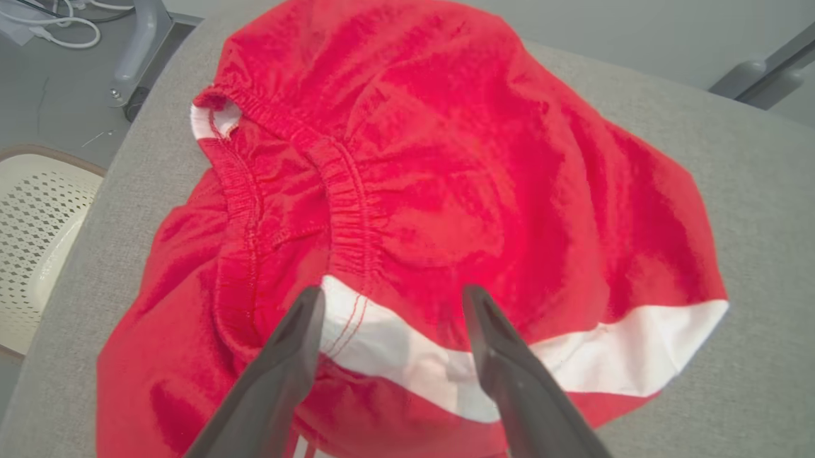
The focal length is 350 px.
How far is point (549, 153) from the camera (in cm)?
16.4
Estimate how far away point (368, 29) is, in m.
0.179
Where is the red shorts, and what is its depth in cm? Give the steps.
Location: (445, 142)
Edges: (150, 254), (716, 254)
Size in the image = 716 - 150 = 566 px
Actual size ≈ 26.3 cm
Depth = focal length · actual size / size in the image = 350 · 26.3 / 566 = 16.3 cm
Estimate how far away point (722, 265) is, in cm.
22.3
